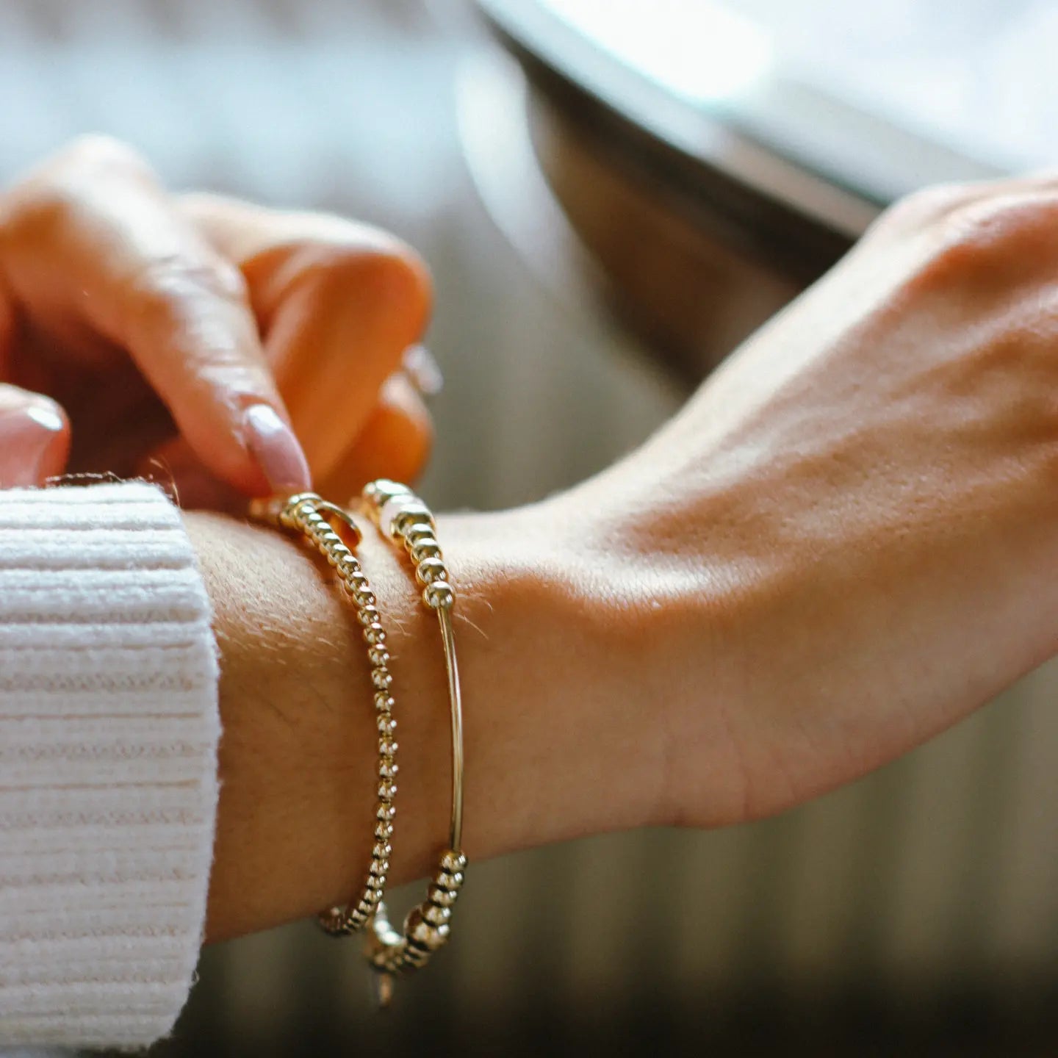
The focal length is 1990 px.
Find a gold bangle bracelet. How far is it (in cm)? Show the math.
Position in the image: (452, 860)
Opposite edges: (389, 1000), (405, 488)
Size in pixels = √((405 - 389)² + (1000 - 488)²) = 512 px
Physical size ≈ 7.0 cm
Depth = focal length × physical size / size in pixels = 1990 × 7.0 / 512 = 27.2 cm
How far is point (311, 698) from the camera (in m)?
0.257
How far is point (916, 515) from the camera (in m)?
0.284
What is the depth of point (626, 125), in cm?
31.7
